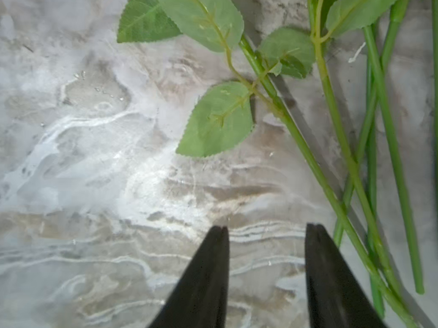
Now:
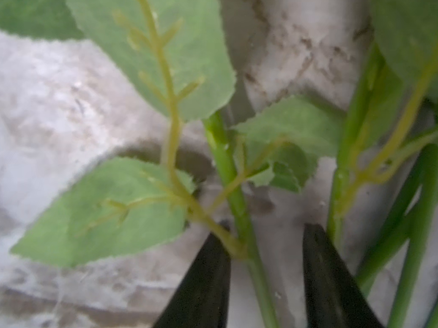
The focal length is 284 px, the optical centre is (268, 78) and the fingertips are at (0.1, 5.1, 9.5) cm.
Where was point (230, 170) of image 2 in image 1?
[260, 68]
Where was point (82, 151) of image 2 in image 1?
[191, 91]
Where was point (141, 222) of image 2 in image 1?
[231, 125]
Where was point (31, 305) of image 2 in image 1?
[181, 189]
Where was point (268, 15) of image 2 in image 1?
out of view
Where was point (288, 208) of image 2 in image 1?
[304, 100]
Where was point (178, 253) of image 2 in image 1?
[249, 142]
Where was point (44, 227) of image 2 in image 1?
[188, 134]
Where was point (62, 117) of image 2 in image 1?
[179, 76]
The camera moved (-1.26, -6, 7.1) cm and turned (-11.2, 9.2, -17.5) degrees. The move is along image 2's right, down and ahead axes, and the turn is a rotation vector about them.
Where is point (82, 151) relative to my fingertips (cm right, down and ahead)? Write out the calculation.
Match in image 1: (191, 91)
Lens distortion: small
Corrected for the turn = (191, 91) rotated by (11.2, -9.2, 17.5) degrees = (146, 2)
Parallax in y = 2 - 151 = -149 px
Pixels from centre = 2 - 78 = -76 px
Depth = (focal length * move down - pixels from centre * move ahead) / parallax = (284 * (-6) - (-76) * 7.1) / (-149) = (-1704 - (-539.6)) / (-149) = -1164.4 / (-149) = 7.8 cm
Right of the camera = (x - centre x) * depth / focal length = (82 - 268) * 7.8 / 284 = -5.1 cm
Down from the camera = (y - centre y) * depth / focal length = (151 - 78) * 7.8 / 284 = 2.0 cm
Offset = (right, down, depth) - fingertips = (-5.1, 2.0, 7.8) - (0.1, 5.1, 9.5) = (-5.2, -3.1, -1.7) cm
Would the fingertips close on that exact spot? no
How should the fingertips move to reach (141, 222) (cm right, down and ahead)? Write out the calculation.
Match in image 1: (231, 125)
Lens distortion: small
Corrected for the turn = (231, 125) rotated by (11.2, -9.2, 17.5) degrees = (180, 50)
Parallax in y = 50 - 222 = -172 px
Pixels from centre = 50 - 78 = -28 px
Depth = (focal length * move down - pixels from centre * move ahead) / parallax = (284 * (-6) - (-28) * 7.1) / (-172) = (-1704 - (-198.8)) / (-172) = -1505.2 / (-172) = 8.8 cm
Right of the camera ≈ -3.9 cm
Down from the camera ≈ 4.1 cm
Offset = (right, down, depth) - fingertips = (-3.9, 4.1, 8.8) - (0.1, 5.1, 9.5) = (-4.0, -1.0, -0.7) cm
Would the fingertips close on that exact spot? maybe
